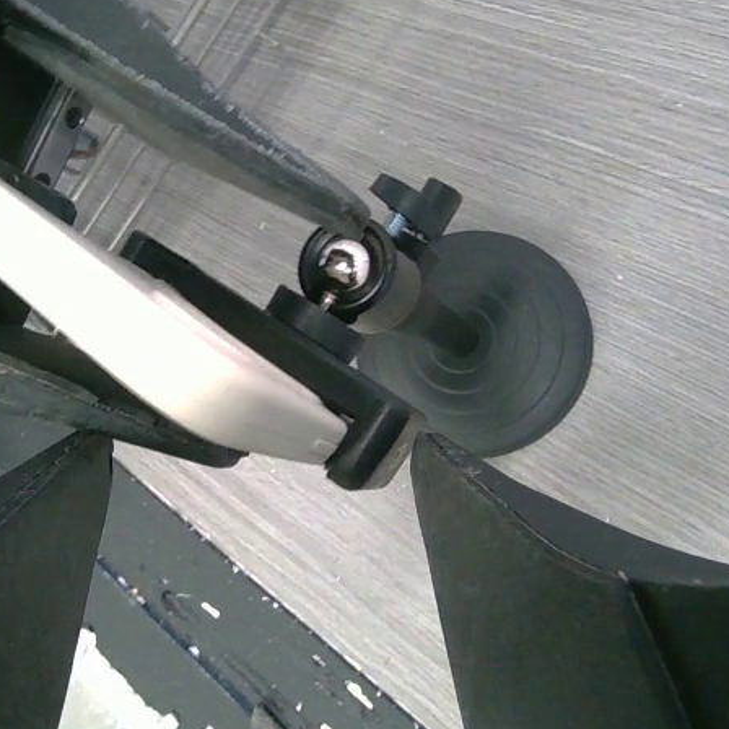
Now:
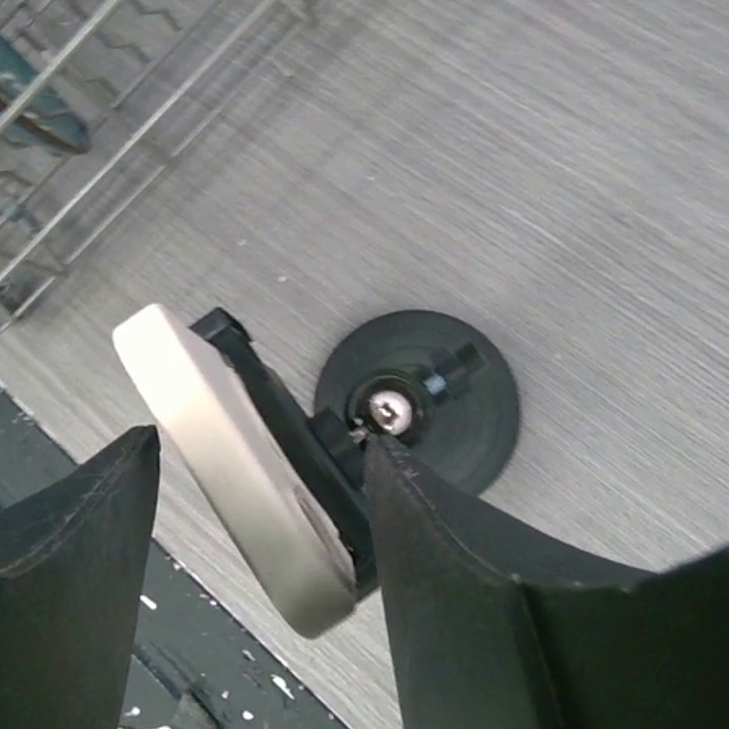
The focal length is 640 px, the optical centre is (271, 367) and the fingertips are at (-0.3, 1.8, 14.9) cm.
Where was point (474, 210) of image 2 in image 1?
[496, 138]
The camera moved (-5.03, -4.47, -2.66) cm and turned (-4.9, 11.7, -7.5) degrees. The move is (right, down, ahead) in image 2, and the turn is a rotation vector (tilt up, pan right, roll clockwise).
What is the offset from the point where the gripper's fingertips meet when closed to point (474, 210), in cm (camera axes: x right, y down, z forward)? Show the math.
Same point in image 1: (496, 138)
Lens distortion: small
With the camera's turn undone = (496, 138) rotated by (4.9, -11.7, 7.5) degrees = (393, 111)
Parallax in y = 111 - 210 = -99 px
Pixels from centre = 111 - 367 = -256 px
Depth = (focal length · move down - pixels from centre · move ahead) / parallax = (640 · (-4.47) - (-256) · (-2.66)) / (-99) = (-2860.8 - 680.96) / (-99) = -3541.76 / (-99) = 35.8 cm
Right of the camera = (x - centre x) · depth / focal length = (474 - 271) · 35.8 / 640 = 11.4 cm
Down from the camera = (y - centre y) · depth / focal length = (210 - 367) · 35.8 / 640 = -8.8 cm
From the fingertips = (right, down, depth) - fingertips = (11.4, -8.8, 35.8) - (-0.3, 1.8, 14.9) = (11.7, -10.6, 20.9) cm
Between the fingers? no
